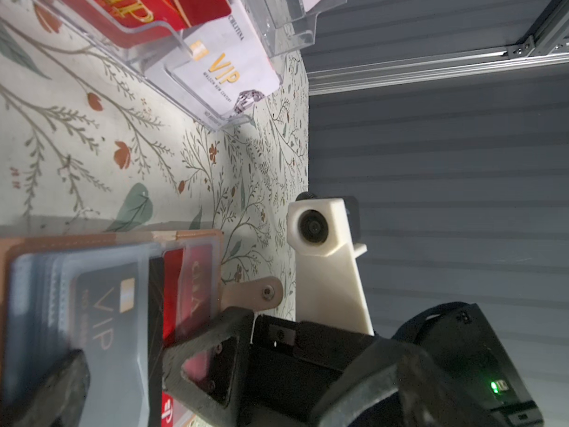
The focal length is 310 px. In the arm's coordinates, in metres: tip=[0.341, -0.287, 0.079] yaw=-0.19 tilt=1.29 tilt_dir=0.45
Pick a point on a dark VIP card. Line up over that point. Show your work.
Dark VIP card: pixel (109, 313)
Where the gripper would land: (101, 350)
Gap right in the image: about 0.003 m
Gap up in the image: about 0.011 m
Image right, in the arm's axes = (cos(yaw), sin(yaw)) = (cos(-0.19), sin(-0.19)) = (0.982, -0.189)
Image up, in the arm's axes = (-sin(yaw), cos(yaw)) = (0.189, 0.982)
Move = gap right * image right + gap up * image up = 0.003 * (0.982, -0.189) + 0.011 * (0.189, 0.982) = (0.005, 0.010) m
New position = tip + move = (0.341, -0.287) + (0.005, 0.010) = (0.346, -0.277) m
Length of the move = sqrt(0.005^2 + 0.010^2) = 0.011 m
Lined up before the move (within 0.02 m)? 0.011 < 0.02, so yes
